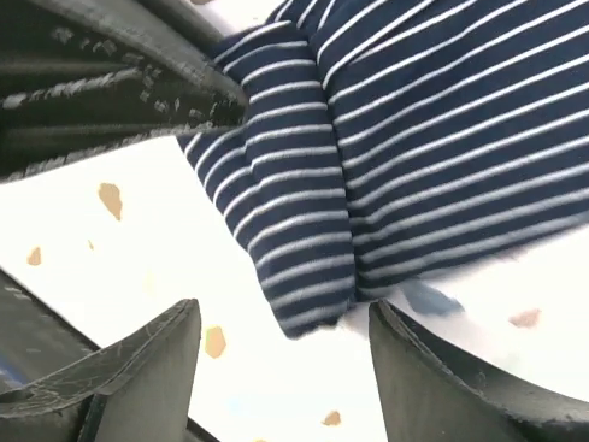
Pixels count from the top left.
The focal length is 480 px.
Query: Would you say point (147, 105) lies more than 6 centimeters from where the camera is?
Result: Yes.
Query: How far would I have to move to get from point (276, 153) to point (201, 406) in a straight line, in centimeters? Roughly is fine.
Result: 14 centimeters.
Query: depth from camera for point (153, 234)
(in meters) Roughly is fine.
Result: 0.21 meters.
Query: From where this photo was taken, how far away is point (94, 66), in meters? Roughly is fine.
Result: 0.11 meters.
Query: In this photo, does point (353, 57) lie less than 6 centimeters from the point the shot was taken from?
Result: No.
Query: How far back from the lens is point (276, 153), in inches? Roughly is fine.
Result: 5 inches.
